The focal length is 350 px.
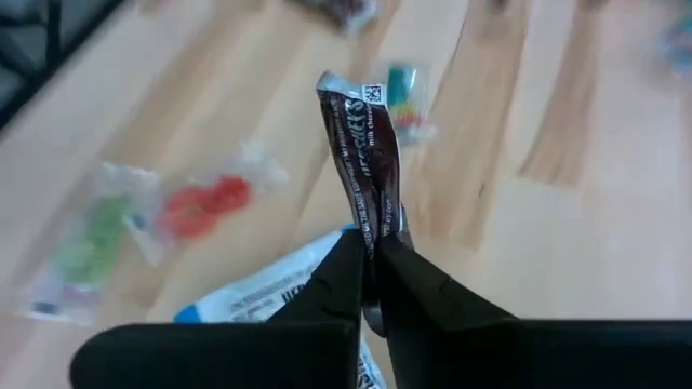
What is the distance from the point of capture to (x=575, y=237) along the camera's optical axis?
0.552ft

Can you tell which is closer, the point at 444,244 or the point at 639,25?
the point at 444,244

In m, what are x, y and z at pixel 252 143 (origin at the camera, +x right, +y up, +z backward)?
(-0.052, 0.028, -0.197)

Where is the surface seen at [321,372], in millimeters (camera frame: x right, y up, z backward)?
(-2, -18, -35)

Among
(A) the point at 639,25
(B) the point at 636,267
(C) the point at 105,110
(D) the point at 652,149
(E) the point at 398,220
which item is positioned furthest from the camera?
(A) the point at 639,25

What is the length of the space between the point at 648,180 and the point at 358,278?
0.19m

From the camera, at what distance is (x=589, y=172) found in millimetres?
184

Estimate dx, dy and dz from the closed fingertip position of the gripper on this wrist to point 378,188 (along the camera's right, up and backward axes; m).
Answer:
(0.000, 0.020, -0.001)

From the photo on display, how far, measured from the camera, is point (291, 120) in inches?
8.00

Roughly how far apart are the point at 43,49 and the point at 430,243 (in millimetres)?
279

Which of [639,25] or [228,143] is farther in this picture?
[639,25]

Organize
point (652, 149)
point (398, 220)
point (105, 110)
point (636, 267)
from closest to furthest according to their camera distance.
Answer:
point (398, 220) < point (636, 267) < point (652, 149) < point (105, 110)

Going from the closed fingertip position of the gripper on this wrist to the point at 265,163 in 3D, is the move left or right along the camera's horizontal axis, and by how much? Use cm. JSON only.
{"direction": "left", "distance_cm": 5.4}

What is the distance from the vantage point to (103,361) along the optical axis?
0.03 m

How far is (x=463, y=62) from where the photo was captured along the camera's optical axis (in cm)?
22.0

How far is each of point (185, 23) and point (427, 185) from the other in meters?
0.20

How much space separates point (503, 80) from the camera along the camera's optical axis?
8.39 inches

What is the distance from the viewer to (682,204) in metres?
0.17

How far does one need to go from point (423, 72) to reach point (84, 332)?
222mm

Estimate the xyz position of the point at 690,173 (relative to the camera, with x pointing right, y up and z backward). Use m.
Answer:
(0.181, 0.010, -0.182)

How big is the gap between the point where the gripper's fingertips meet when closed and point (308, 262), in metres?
0.06

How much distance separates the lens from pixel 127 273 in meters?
0.16

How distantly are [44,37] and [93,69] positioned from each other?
0.174 ft

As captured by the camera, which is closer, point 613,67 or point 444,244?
point 444,244

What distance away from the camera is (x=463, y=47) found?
227 mm

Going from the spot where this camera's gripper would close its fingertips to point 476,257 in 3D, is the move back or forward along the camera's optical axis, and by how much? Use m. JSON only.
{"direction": "forward", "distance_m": 0.056}

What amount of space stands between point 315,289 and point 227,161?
139 millimetres
